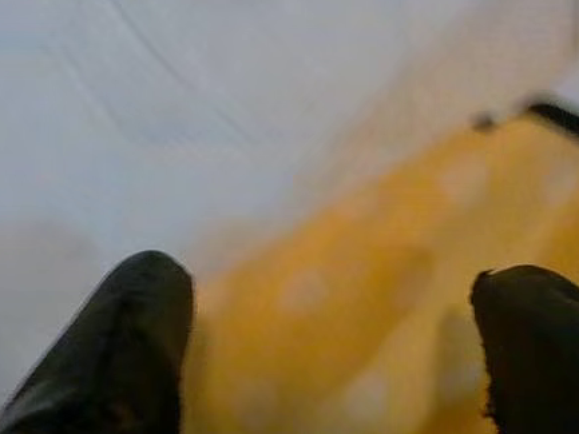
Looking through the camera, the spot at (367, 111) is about 6.8 in away.
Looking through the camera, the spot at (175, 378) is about 3.1 in away.
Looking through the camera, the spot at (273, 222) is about 6.0 in away.
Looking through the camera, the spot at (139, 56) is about 6.6 in away.
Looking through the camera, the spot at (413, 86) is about 7.1 in away.
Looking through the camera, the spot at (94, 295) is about 3.3 in away.
